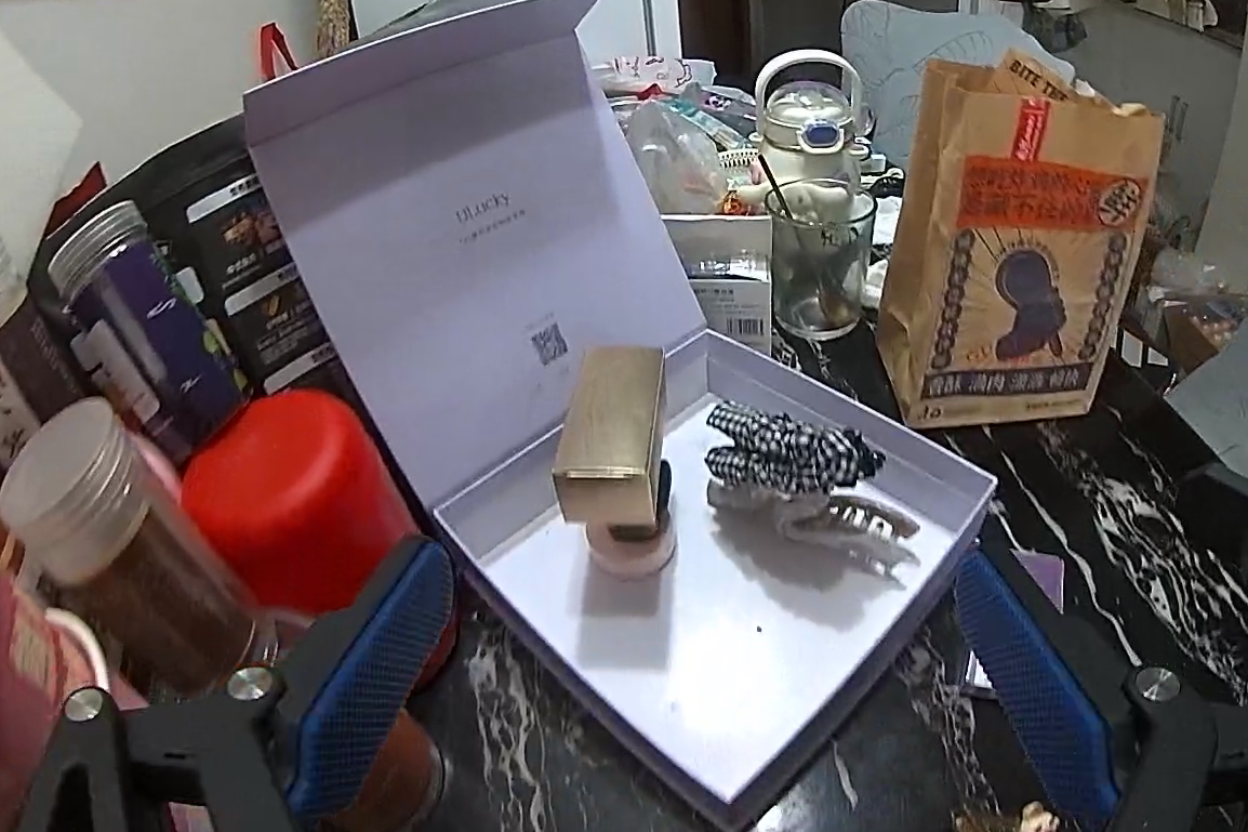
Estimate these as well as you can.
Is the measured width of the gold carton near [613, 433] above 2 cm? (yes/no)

Yes.

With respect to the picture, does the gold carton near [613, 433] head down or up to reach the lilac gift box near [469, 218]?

Up.

